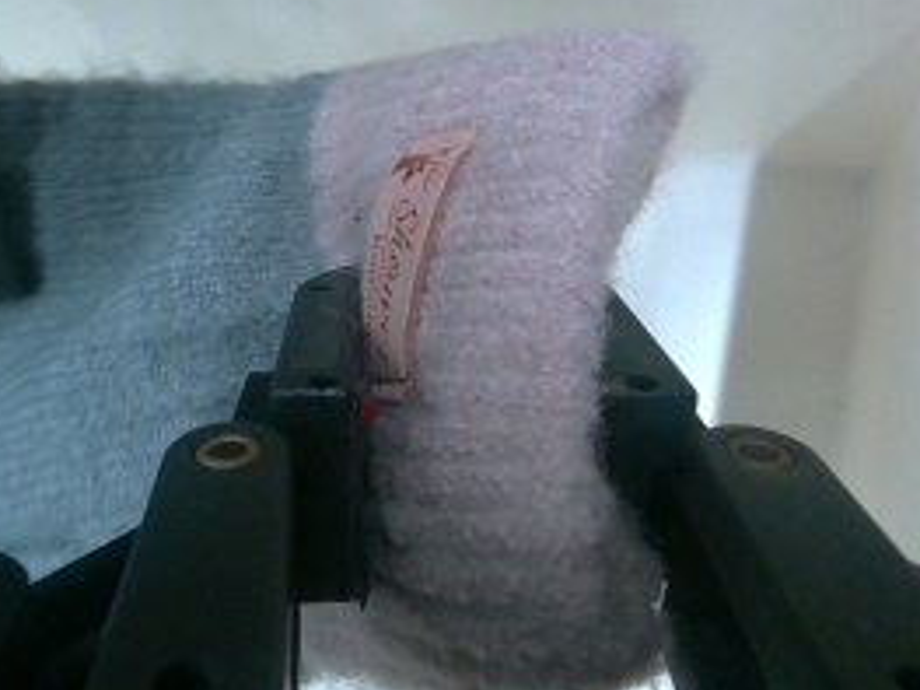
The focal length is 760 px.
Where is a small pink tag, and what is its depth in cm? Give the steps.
Position in the image: (418, 246)
Edge pixels: (372, 377), (433, 136)
Size in the image = √((433 - 372)² + (377 - 136)²) = 249 px
Real size ≈ 3.2 cm
Depth = focal length · real size / size in the image = 760 · 3.2 / 249 = 9.8 cm
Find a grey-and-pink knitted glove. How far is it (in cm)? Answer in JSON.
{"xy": [215, 345], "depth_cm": 10.0}
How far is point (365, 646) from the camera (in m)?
0.087
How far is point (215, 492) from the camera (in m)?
0.066
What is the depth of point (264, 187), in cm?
11.1
